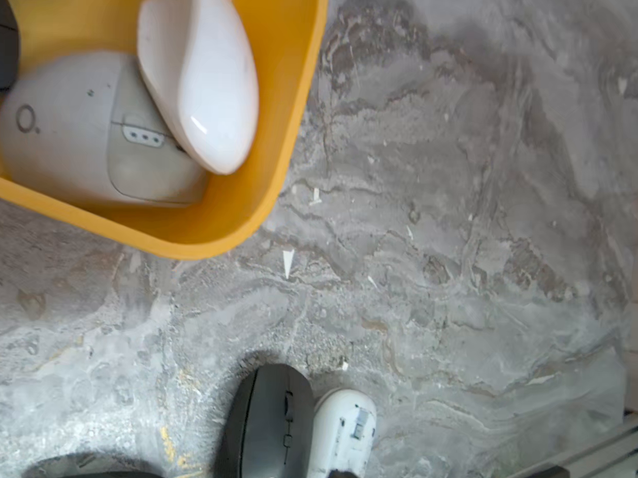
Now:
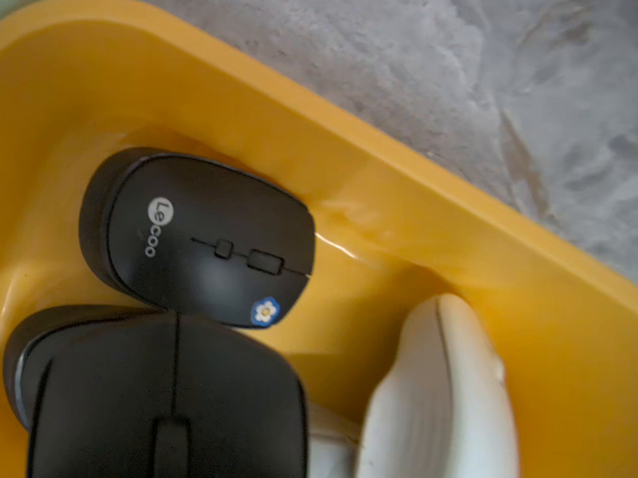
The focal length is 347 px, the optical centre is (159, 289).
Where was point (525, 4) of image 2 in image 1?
out of view
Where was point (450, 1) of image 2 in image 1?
out of view
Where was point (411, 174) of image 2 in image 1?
out of view
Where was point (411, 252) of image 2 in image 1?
out of view
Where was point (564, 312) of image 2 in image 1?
out of view
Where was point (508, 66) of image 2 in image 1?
out of view
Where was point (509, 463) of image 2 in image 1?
[237, 24]
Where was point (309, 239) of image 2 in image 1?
out of view
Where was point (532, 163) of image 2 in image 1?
out of view
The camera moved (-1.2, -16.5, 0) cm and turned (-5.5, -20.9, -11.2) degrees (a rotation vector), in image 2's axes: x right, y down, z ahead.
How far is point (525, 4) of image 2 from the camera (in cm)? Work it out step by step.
Same point in image 1: out of view, so can't triangulate
Depth ≈ 13.7 cm
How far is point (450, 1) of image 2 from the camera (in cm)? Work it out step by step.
Same point in image 1: out of view, so can't triangulate
Depth ≈ 13.8 cm
